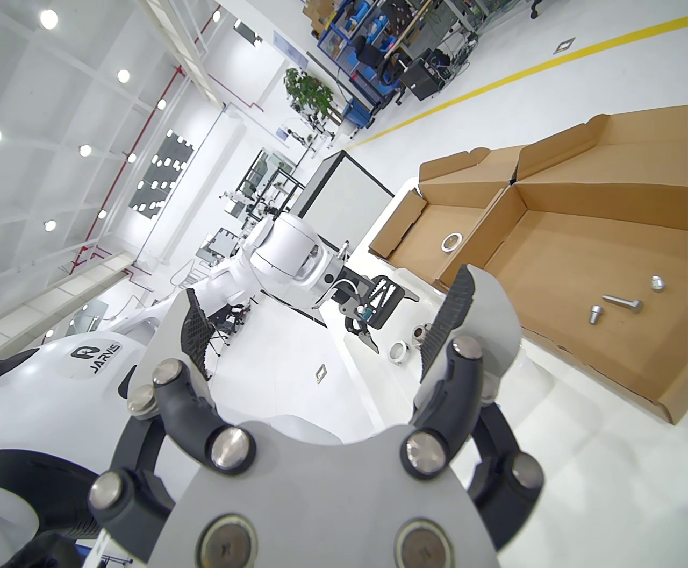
**Question:** how far the green plant located at x=308, y=89 from the point at x=194, y=260
Measure in metres. Digits only. Answer not visible if you can't see it.
**Answer:** 4.3

